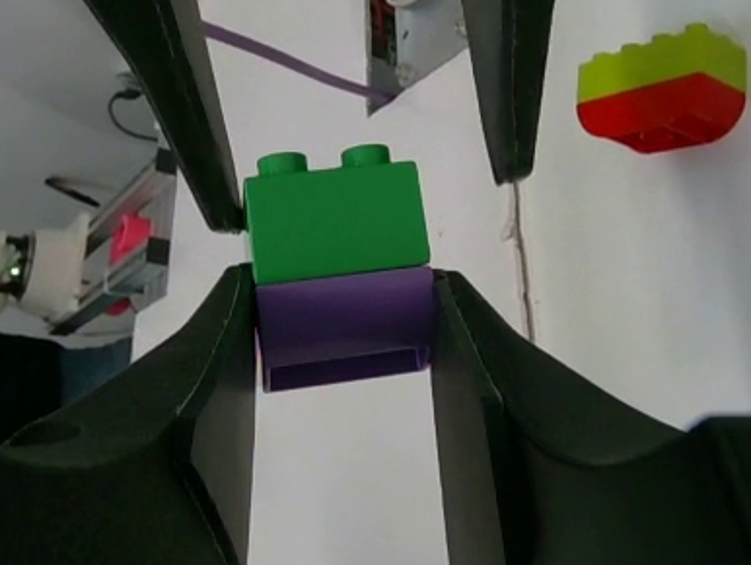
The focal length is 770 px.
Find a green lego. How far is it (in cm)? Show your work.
Location: (333, 215)
Edges: (248, 224), (420, 203)
Size in pixels = √((420 - 248)² + (224 - 203)²) = 173 px
Physical size ≈ 3.1 cm
Distance = focal length × physical size / size in pixels = 770 × 3.1 / 173 = 13.8 cm
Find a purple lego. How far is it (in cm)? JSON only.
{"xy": [345, 328], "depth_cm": 13.5}
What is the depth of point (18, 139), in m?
1.557
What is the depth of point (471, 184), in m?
0.437
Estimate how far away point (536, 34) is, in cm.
13.6
